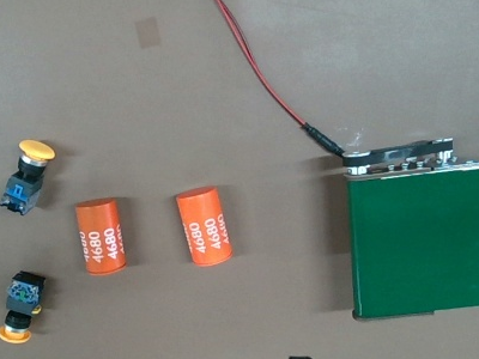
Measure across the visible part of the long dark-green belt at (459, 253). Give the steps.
Actual size ≈ 14.8 cm
Opposite edges: (453, 166), (464, 305)
Size in the image = √((464 − 453)² + (305 − 166)²) = 139 px
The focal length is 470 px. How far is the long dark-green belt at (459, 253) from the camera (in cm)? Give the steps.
Depth = focal length × actual size / size in the image = 470 × 14.8 / 139 = 50.0 cm
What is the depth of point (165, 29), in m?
0.505
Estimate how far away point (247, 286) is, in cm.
56.1
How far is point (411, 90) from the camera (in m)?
0.509
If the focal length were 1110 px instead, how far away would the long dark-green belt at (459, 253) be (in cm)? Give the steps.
Depth = focal length × actual size / size in the image = 1110 × 14.8 / 139 = 118.2 cm
